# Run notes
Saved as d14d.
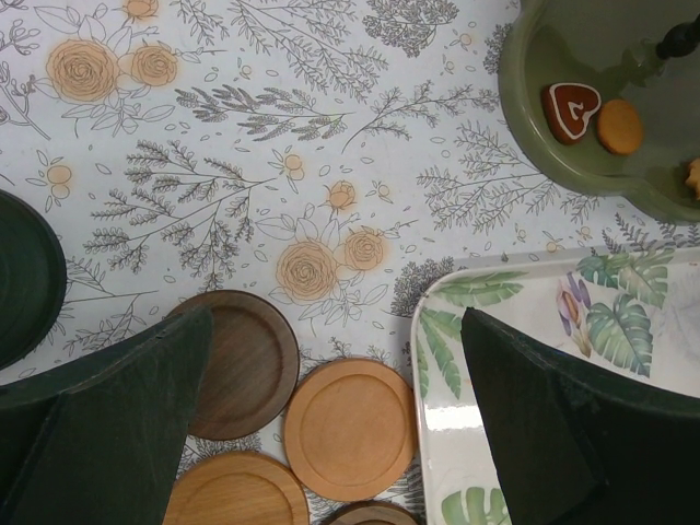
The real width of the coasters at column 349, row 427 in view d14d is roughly nine centimetres.
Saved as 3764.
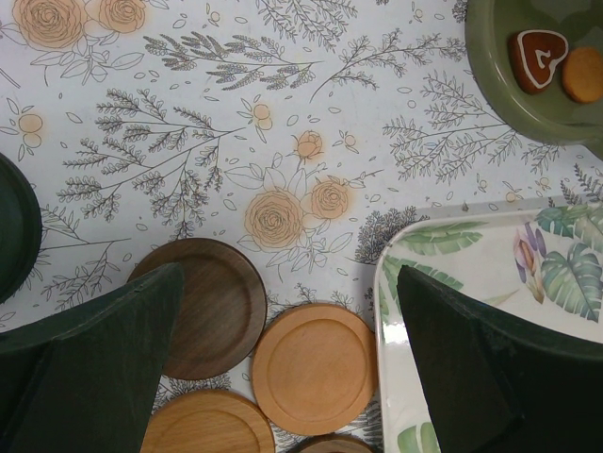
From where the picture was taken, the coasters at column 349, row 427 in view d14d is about twenty-seven centimetres away.
